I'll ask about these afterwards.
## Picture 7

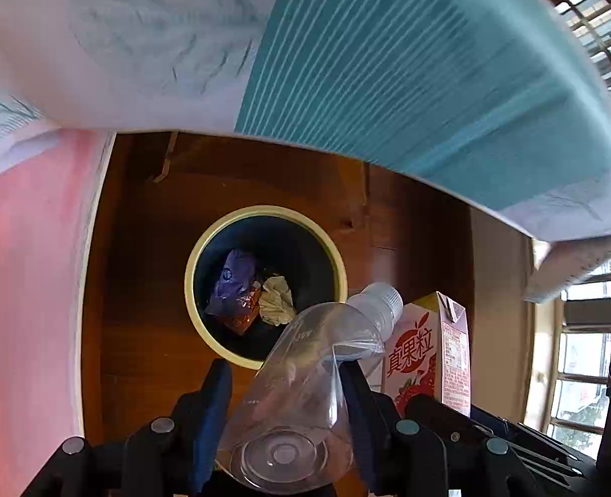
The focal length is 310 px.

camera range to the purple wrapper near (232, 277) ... 57.8 cm
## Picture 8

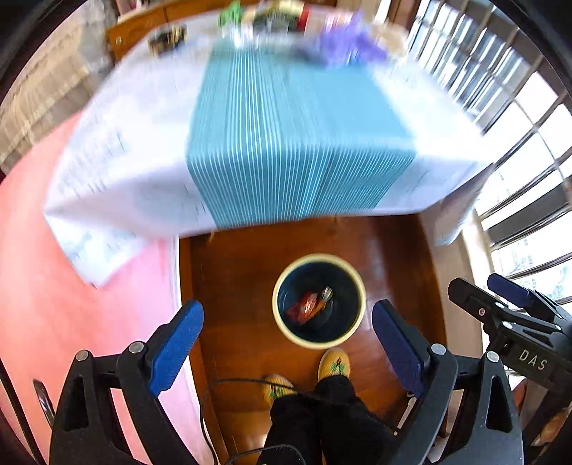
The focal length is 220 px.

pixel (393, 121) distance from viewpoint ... 19.5 cm
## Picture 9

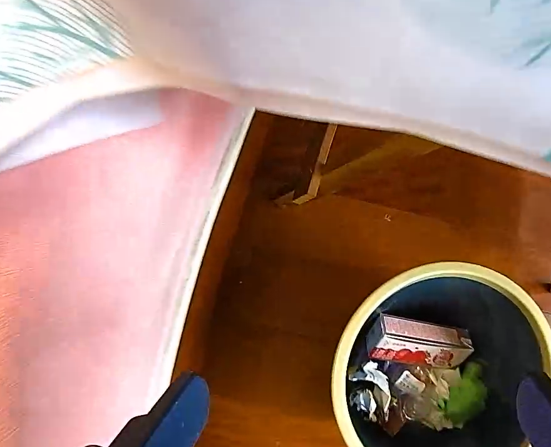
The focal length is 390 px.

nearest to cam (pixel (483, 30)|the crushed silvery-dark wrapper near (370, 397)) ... Pixel (483, 30)
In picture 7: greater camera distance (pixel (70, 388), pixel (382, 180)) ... Pixel (382, 180)
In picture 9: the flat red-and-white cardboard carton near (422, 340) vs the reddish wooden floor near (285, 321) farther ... The reddish wooden floor
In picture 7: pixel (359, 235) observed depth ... 78.3 cm
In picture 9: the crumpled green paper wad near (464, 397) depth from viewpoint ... 41.7 cm
